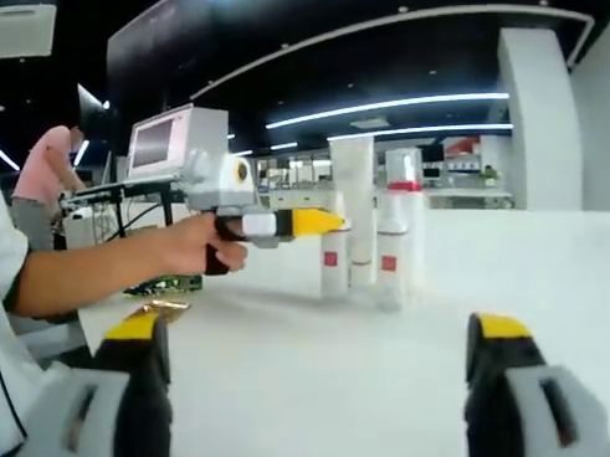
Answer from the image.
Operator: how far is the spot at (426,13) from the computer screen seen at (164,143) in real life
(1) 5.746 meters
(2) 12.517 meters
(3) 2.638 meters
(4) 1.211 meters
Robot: (3) 2.638 meters
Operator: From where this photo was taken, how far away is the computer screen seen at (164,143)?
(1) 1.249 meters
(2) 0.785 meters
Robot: (2) 0.785 meters
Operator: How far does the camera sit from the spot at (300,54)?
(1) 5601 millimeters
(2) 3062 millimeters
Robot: (2) 3062 millimeters
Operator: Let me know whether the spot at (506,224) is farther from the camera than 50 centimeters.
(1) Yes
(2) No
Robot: (1) Yes
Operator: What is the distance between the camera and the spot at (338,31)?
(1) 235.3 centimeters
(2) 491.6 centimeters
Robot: (1) 235.3 centimeters
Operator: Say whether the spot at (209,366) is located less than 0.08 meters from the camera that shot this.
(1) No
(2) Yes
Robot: (1) No
